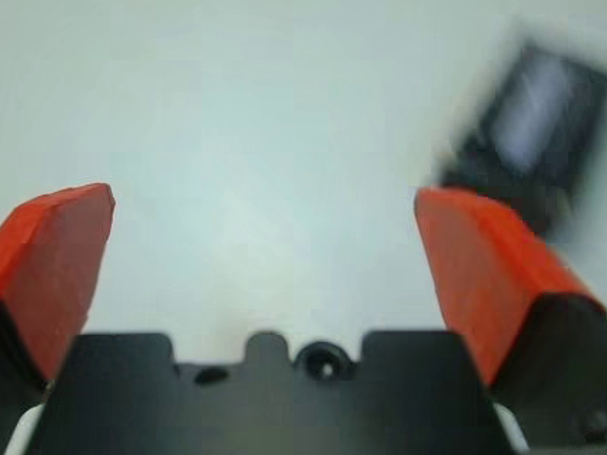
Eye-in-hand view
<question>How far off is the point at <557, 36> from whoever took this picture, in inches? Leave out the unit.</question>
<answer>12.1</answer>
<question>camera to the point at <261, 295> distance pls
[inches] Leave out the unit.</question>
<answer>6.9</answer>
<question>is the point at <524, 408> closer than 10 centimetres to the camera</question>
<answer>yes</answer>
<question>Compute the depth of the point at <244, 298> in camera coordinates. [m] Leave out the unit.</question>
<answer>0.173</answer>
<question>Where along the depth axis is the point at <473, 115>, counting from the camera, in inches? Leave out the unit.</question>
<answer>8.3</answer>
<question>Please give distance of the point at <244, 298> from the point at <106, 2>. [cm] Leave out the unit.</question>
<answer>25.3</answer>
